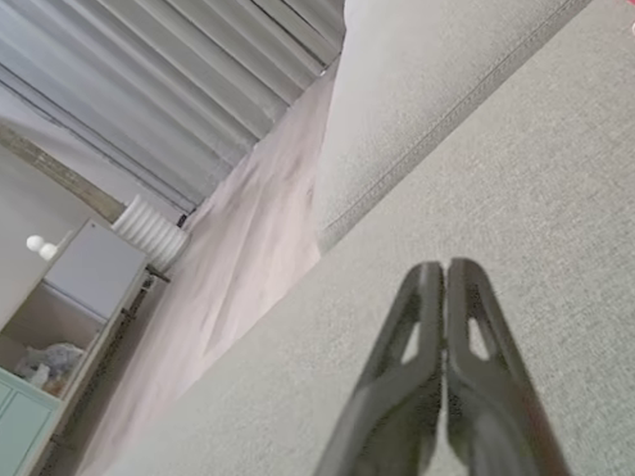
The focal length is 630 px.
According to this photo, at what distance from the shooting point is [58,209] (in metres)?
3.606

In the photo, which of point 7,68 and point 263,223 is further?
point 7,68

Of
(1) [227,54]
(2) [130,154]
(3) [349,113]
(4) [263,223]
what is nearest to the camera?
(3) [349,113]

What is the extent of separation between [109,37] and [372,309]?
3.827 metres

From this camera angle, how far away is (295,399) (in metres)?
0.348

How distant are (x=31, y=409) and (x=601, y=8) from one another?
2.448m

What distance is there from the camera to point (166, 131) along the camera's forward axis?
4.040 metres

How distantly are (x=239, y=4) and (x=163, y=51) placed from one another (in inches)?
20.86

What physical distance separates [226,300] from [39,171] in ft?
5.795

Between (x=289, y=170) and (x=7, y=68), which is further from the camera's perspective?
(x=7, y=68)

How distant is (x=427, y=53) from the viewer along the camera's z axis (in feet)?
2.227

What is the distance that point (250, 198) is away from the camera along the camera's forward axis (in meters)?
3.012

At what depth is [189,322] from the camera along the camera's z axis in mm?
2431

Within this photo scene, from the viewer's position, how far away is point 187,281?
2.976 metres

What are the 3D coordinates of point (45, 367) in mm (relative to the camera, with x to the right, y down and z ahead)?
(-1058, 513, 2741)

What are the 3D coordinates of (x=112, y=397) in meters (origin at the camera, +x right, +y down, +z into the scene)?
(-0.788, 0.624, 2.672)

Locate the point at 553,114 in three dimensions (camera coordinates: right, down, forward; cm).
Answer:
(12.1, -6.4, 31.0)

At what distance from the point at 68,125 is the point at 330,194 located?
3.751 metres

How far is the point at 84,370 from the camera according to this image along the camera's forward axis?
2695 mm

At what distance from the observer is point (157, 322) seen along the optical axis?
289.5 cm

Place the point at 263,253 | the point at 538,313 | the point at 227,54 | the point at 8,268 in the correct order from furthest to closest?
the point at 227,54
the point at 8,268
the point at 263,253
the point at 538,313

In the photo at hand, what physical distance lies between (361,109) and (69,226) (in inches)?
122.90
